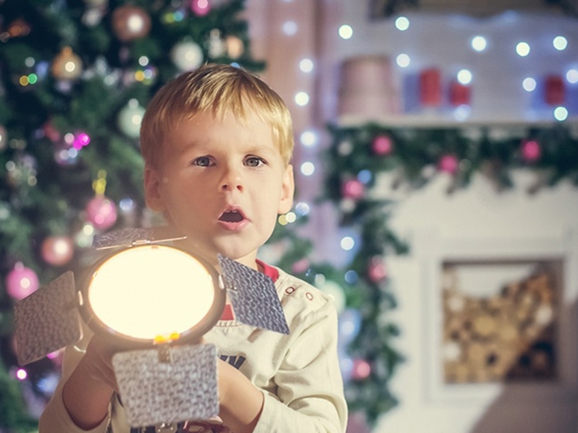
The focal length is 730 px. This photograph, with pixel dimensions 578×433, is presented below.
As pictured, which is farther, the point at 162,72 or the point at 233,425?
the point at 162,72

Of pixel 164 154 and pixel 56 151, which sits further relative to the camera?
pixel 56 151

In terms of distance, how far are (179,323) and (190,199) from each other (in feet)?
0.67

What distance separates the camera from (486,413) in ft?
10.2

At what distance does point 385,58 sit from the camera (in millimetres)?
3020

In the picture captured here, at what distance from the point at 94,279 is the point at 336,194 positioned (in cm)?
248

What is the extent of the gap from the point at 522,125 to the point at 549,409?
1.22 m

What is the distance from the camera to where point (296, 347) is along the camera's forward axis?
2.57ft

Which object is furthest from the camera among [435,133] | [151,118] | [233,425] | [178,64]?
[435,133]

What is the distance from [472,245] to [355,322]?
60 centimetres

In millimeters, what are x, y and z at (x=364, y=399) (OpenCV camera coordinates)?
(302, 736, 2926)

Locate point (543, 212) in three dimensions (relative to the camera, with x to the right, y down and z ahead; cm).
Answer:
(108, -2, 311)

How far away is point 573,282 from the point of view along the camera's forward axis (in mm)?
3129

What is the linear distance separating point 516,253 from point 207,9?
1.67 m

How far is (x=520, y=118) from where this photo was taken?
318 centimetres

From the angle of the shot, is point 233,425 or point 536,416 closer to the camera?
point 233,425

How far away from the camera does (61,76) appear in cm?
222

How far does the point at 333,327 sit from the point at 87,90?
5.36 feet

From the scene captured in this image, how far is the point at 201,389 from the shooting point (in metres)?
0.52

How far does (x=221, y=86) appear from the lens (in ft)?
2.50

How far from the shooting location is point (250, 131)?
2.43ft

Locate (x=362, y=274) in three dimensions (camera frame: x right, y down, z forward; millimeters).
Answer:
(300, 238, 2987)

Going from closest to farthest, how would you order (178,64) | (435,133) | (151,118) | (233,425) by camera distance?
(233,425)
(151,118)
(178,64)
(435,133)
